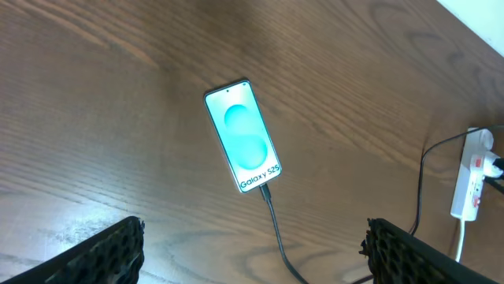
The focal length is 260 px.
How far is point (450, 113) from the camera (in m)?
0.55
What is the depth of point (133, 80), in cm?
30.7
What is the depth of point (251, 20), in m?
0.36
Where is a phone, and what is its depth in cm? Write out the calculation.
Position in the image: (230, 102)
Edges: (225, 87), (261, 184)
Apparent size = sqrt((261 - 225)^2 + (184 - 87)^2) = 103 px
Real size: about 14.5 cm
Depth = focal length * real size / apparent size = 260 * 14.5 / 103 = 36.6 cm
